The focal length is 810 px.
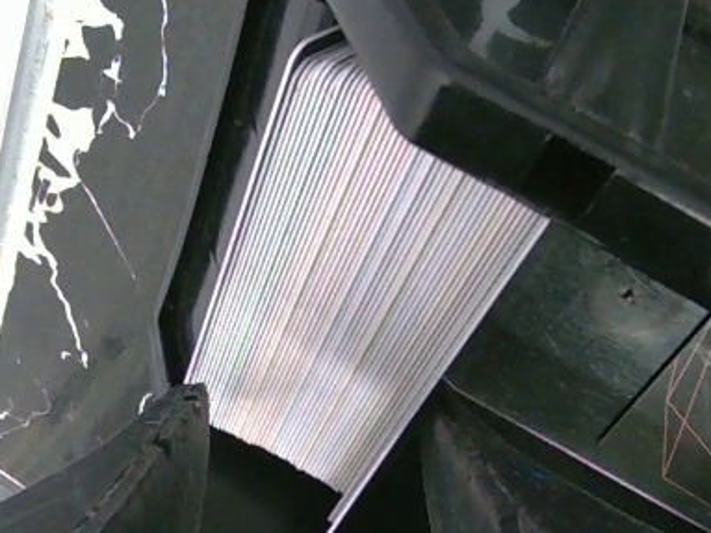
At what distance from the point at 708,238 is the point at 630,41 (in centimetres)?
3.6

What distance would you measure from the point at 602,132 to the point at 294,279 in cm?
6.2

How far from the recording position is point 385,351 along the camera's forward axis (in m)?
0.129

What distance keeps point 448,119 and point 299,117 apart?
38mm

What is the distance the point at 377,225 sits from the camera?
0.117m

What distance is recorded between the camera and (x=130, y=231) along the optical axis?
0.710 feet

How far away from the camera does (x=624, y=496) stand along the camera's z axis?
0.643 feet

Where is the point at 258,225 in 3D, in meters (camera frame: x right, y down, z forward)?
(-0.015, -0.006, 0.125)

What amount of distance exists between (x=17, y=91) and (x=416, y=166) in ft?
0.601

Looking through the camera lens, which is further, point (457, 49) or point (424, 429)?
point (424, 429)

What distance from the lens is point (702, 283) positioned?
78 millimetres

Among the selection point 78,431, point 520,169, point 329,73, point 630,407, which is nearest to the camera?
point 520,169

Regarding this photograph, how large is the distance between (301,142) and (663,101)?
0.157 feet

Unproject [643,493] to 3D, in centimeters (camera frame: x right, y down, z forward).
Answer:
(7.1, 5.6, 19.7)

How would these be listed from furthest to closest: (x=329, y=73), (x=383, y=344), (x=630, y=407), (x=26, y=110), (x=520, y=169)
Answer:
(x=26, y=110) > (x=630, y=407) > (x=383, y=344) > (x=329, y=73) > (x=520, y=169)

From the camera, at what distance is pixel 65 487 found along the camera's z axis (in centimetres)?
9.4

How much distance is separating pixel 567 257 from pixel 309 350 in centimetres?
6.4

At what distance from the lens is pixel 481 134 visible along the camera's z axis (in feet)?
0.258

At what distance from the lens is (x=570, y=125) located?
0.253 ft

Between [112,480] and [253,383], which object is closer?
[112,480]

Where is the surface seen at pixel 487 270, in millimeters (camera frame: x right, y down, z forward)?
(19, 1, 115)

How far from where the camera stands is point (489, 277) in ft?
0.378

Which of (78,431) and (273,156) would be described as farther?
(78,431)
